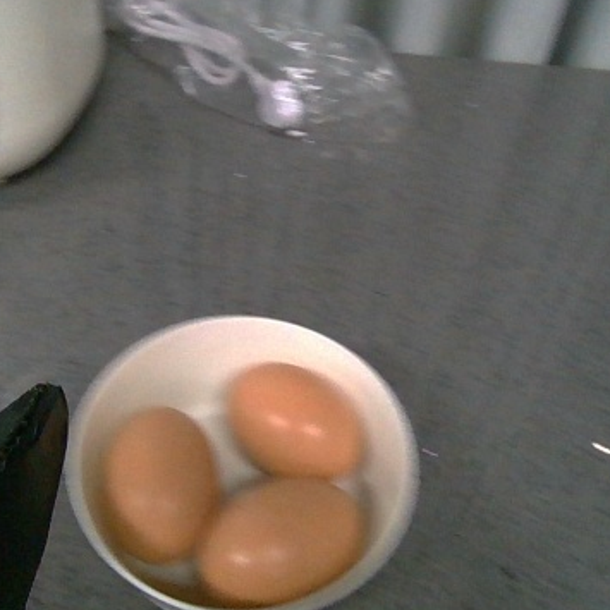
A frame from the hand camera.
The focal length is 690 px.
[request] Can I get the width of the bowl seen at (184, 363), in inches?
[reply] 4.6 inches
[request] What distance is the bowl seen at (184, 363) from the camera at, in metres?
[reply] 0.274 metres
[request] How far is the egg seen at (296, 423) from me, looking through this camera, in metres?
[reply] 0.253 metres
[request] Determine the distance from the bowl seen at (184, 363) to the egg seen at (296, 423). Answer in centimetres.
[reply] 5.2 centimetres
